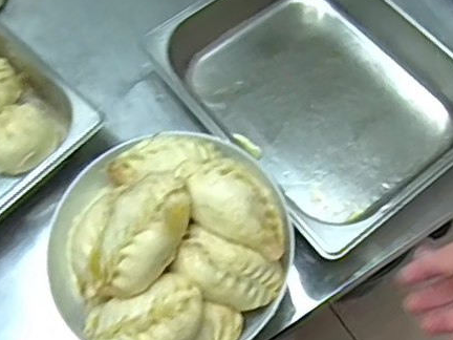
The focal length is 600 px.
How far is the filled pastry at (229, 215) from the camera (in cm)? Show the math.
Edges: (186, 180), (283, 226)
Actual span: about 8.9 cm
Apparent span = sqrt((283 - 186)^2 + (226 - 180)^2) = 107 px
Distance = focal length * actual span / apparent span = 600 * 8.9 / 107 = 49.9 cm
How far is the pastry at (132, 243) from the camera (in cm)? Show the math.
Edges: (169, 174), (112, 298)
Actual span: about 10.7 cm
Apparent span = sqrt((169 - 112)^2 + (298 - 174)^2) = 136 px
Distance = focal length * actual span / apparent span = 600 * 10.7 / 136 = 47.2 cm
